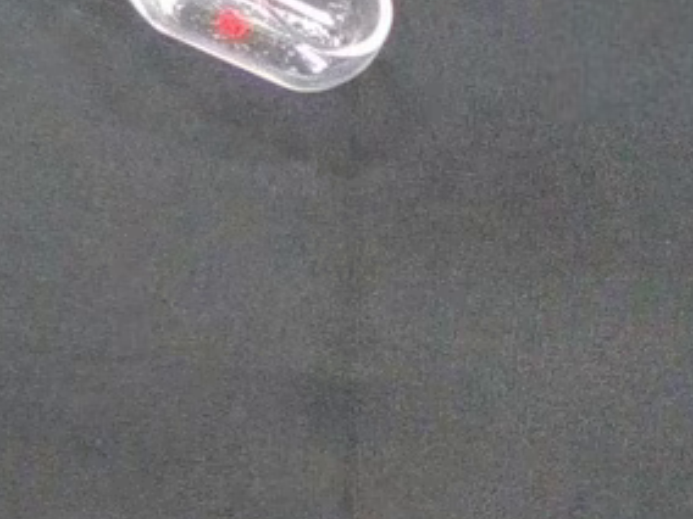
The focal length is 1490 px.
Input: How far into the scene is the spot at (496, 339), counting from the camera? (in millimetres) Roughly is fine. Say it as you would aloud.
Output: Two hundred ninety-seven millimetres.
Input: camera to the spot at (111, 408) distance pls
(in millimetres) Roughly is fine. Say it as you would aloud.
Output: Two hundred sixty-nine millimetres.
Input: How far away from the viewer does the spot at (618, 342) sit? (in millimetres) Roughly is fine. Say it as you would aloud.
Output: Three hundred four millimetres.
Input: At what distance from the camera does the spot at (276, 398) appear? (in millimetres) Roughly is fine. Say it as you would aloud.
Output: Two hundred seventy-eight millimetres.
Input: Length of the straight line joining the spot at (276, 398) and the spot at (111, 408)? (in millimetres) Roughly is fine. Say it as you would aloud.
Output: Thirty-one millimetres.
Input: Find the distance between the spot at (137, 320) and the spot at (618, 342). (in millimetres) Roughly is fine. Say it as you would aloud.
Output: Ninety-seven millimetres.
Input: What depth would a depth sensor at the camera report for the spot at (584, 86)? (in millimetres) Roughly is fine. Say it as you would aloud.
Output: Three hundred forty-three millimetres.
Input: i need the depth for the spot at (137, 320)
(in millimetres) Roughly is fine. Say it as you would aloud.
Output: Two hundred eighty-one millimetres.
